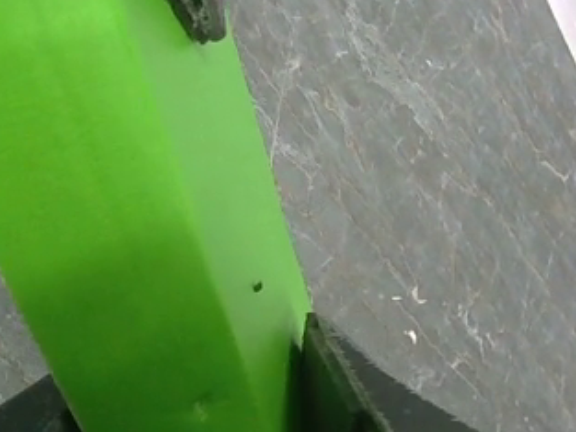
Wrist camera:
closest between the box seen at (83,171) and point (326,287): The box seen at (83,171).
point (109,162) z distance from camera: 8 cm.
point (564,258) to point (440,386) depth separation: 13 cm.
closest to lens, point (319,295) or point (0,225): Point (0,225).
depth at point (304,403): 13 cm.
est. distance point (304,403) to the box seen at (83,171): 7 cm.
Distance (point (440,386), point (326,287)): 10 cm.
